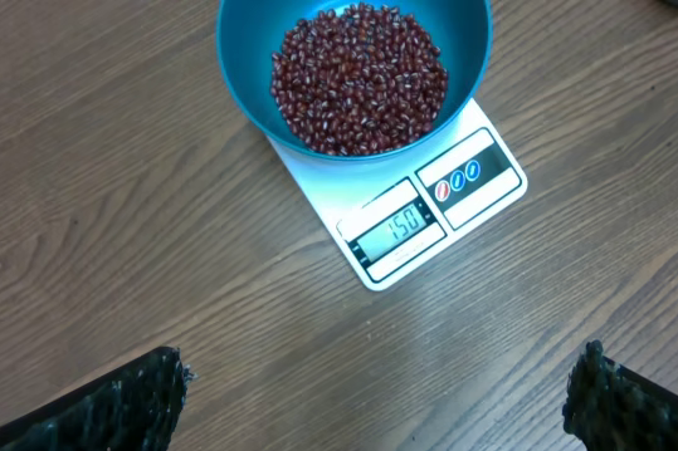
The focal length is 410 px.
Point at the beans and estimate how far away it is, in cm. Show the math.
Position in the image: (356, 77)
Endpoints: (274, 98), (440, 62)
Size in pixels = sqrt((440 - 274)**2 + (98 - 62)**2) = 170 px
Physical size ~ 12.4 cm
Distance = focal length * physical size / size in pixels = 410 * 12.4 / 170 = 29.9 cm
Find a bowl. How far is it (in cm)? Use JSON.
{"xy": [252, 107], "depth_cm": 25.9}
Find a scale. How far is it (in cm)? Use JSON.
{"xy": [484, 176], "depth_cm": 31.8}
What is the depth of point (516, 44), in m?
0.352
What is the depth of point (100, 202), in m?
0.337
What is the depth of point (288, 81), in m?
0.293
